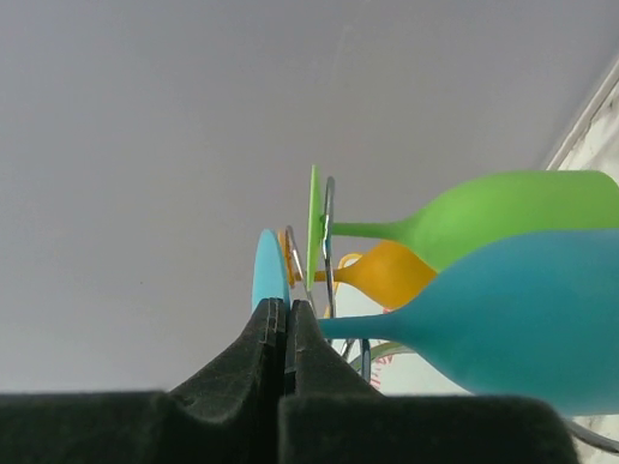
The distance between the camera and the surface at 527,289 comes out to 6.6 in.
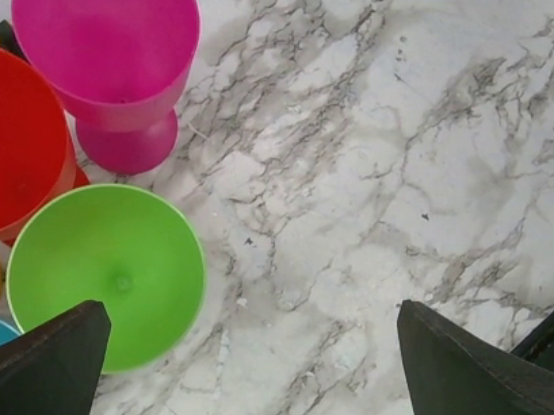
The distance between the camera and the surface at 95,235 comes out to 10.9 in.
